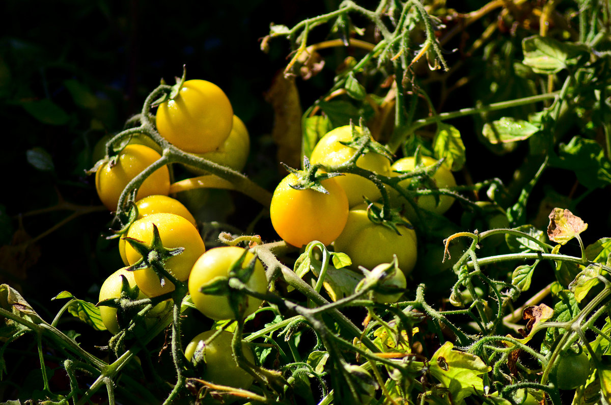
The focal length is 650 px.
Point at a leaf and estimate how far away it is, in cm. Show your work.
Pixel: (286, 119)
Endpoints: (281, 72), (293, 167)
Apparent size = √((293 - 281)² + (167 - 72)²) = 96 px
Physical size ≈ 4.6 cm
Depth = focal length × physical size / apparent size = 650 × 4.6 / 96 = 31.1 cm
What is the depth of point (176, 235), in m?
0.217
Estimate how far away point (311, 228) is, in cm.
22.7
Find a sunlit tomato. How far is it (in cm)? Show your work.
Pixel: (376, 242)
Endpoints: (341, 232), (416, 255)
Apparent size = √((416 - 341)² + (255 - 232)²) = 78 px
Physical size ≈ 2.9 cm
Depth = focal length × physical size / apparent size = 650 × 2.9 / 78 = 24.2 cm
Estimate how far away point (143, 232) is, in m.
0.218
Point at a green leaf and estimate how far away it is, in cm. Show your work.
Pixel: (550, 54)
Endpoints: (523, 53), (587, 54)
Apparent size = √((587 - 523)² + (54 - 53)²) = 64 px
Physical size ≈ 2.7 cm
Depth = focal length × physical size / apparent size = 650 × 2.7 / 64 = 27.4 cm
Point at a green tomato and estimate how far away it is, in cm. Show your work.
Pixel: (342, 155)
Endpoints: (324, 136), (380, 197)
Apparent size = √((380 - 324)² + (197 - 136)²) = 83 px
Physical size ≈ 3.2 cm
Depth = focal length × physical size / apparent size = 650 × 3.2 / 83 = 25.1 cm
